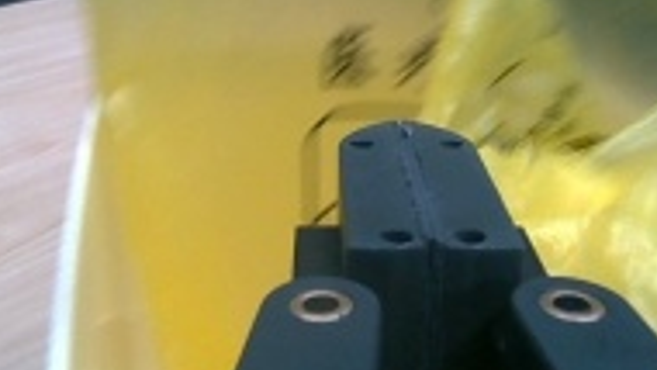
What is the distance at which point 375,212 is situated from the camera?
0.09 meters

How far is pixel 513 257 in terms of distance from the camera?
81 millimetres

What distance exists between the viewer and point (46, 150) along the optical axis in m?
0.41

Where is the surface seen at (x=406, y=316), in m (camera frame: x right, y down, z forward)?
(0.008, 0.014, 0.082)

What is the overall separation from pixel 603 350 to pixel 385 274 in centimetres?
2.4

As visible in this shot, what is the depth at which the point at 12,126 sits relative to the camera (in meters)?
0.43

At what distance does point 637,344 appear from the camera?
6.6cm

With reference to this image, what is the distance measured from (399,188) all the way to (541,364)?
34mm

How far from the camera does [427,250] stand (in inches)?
3.19

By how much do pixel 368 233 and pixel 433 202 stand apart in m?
0.01

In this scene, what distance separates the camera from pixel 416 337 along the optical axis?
82 mm

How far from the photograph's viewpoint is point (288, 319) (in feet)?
0.23

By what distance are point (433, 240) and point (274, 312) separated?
0.067 feet

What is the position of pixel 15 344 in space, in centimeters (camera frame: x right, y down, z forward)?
(-12.8, 6.5, 30.9)

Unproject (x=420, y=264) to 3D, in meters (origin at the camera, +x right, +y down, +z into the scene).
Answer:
(0.010, 0.008, 0.081)

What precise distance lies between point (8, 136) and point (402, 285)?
1.277 feet

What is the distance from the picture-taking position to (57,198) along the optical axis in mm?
383
